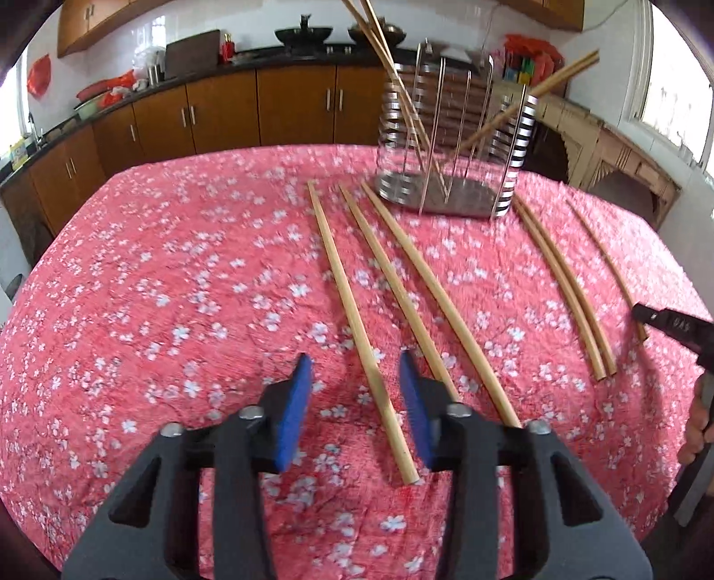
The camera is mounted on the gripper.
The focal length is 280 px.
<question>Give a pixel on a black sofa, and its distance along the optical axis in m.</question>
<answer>no black sofa in this image</answer>
